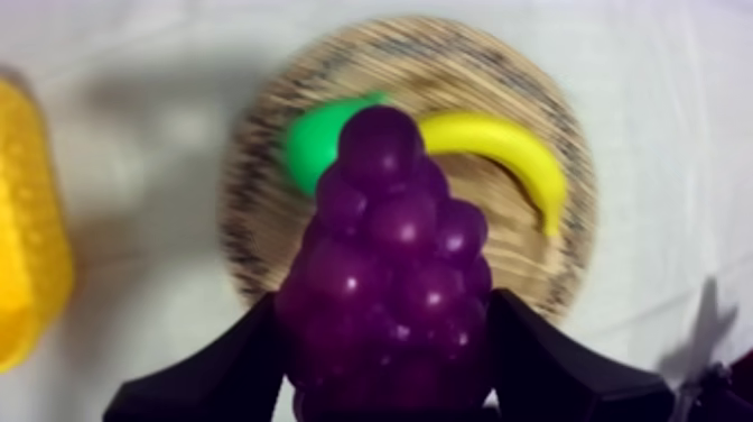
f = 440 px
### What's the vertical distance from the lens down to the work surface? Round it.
around 34 cm

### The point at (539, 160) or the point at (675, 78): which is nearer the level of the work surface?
the point at (675, 78)

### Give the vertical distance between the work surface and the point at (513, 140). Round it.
around 4 cm

